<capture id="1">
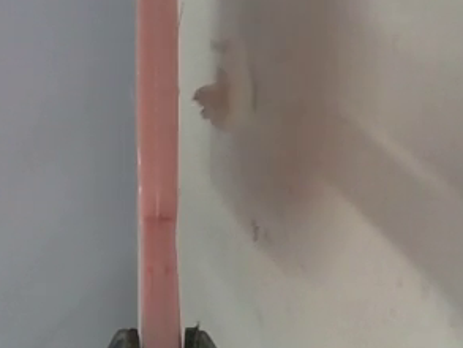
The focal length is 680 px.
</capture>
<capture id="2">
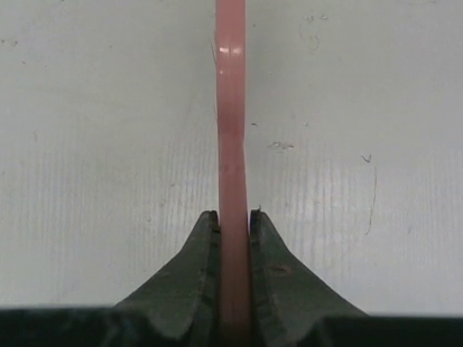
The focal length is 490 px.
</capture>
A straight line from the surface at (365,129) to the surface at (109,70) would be 18.5 cm long.
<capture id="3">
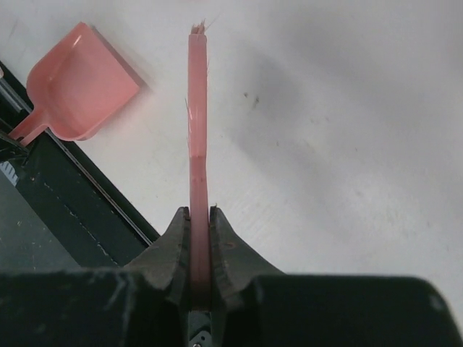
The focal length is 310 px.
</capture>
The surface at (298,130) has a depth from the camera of 37.7 cm.
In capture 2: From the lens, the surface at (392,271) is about 32.9 cm away.
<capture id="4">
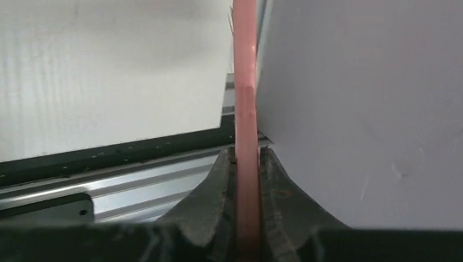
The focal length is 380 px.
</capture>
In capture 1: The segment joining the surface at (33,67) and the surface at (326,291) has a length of 29.0 cm.
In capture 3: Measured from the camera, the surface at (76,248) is 50.8 cm away.
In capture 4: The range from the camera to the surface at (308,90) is 38.0 cm.
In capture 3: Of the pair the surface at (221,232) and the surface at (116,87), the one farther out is the surface at (116,87).
